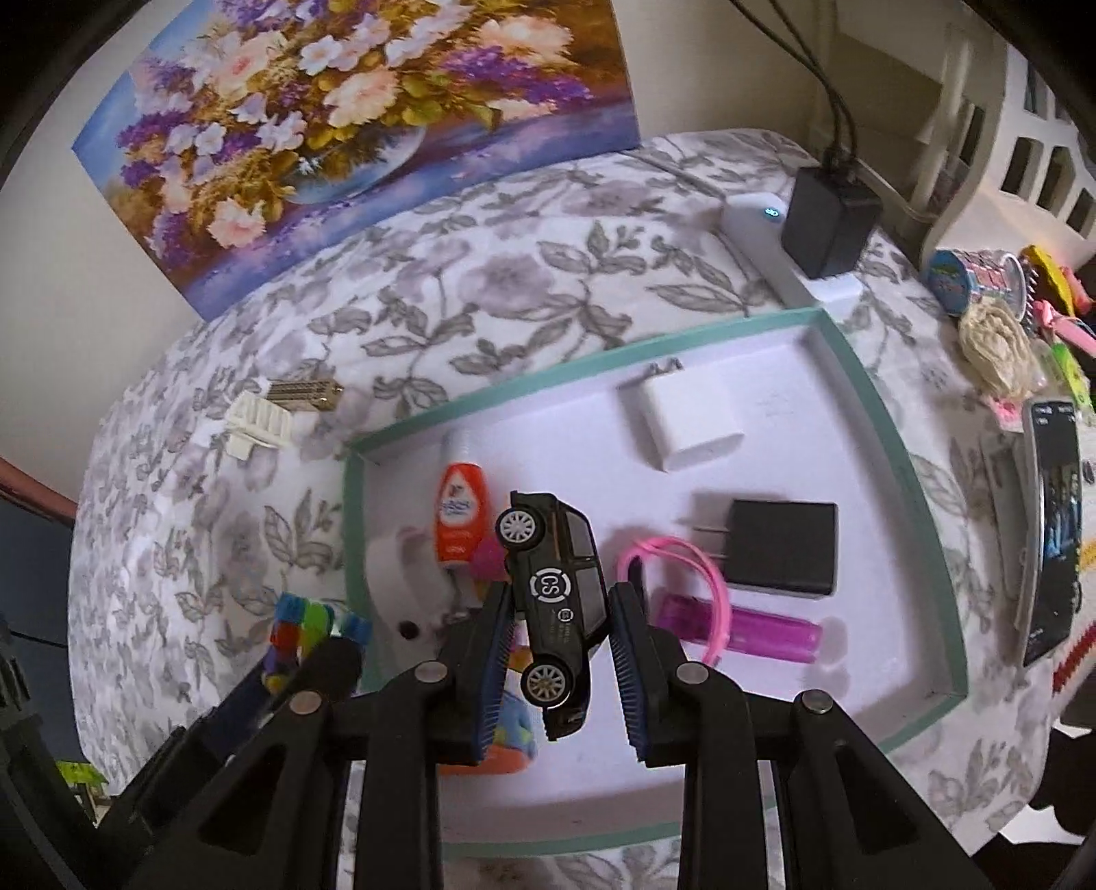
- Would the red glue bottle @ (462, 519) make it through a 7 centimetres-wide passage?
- Yes.
